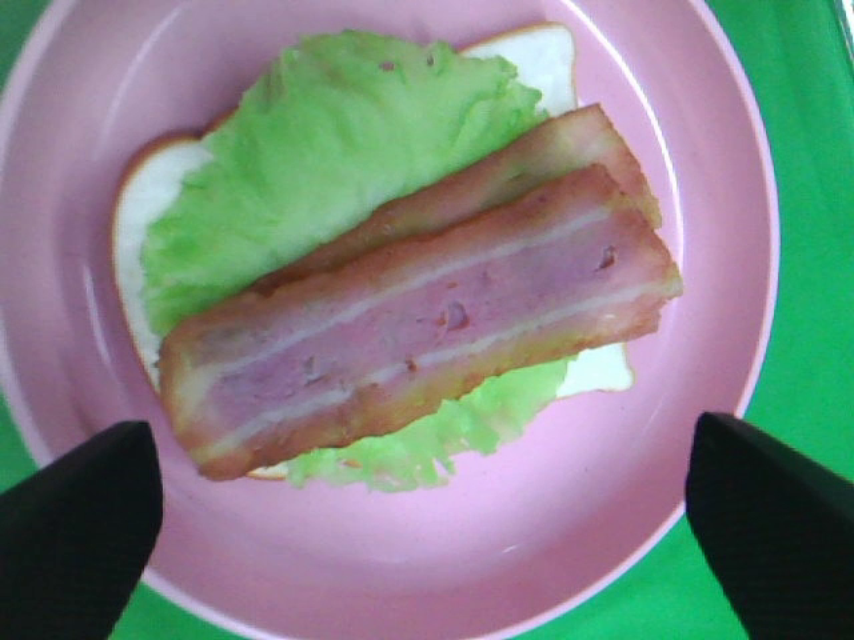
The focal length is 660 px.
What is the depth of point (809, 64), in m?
0.227
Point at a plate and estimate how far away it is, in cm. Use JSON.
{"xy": [538, 523], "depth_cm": 21.1}
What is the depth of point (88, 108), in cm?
15.2
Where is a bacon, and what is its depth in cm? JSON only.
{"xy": [330, 360], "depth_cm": 16.4}
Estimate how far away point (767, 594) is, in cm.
9.9
